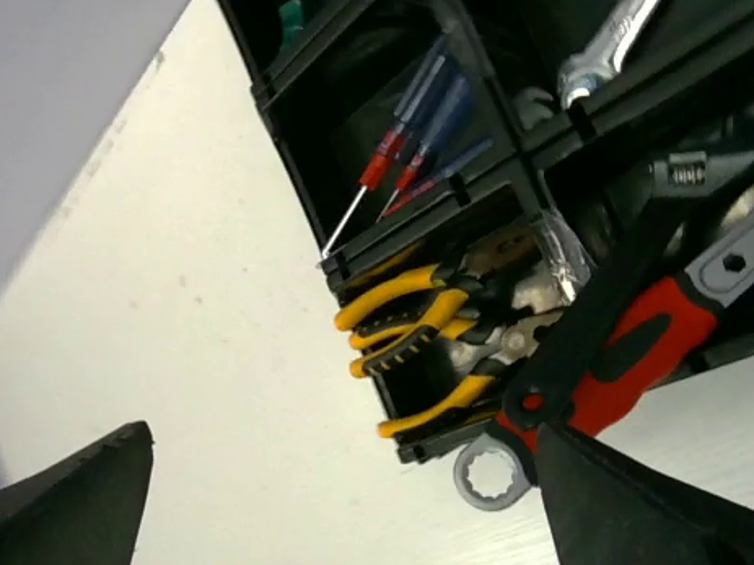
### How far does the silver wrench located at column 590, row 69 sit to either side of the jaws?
Right by 13.2 cm

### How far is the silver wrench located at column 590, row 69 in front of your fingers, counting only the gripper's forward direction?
25.0 cm

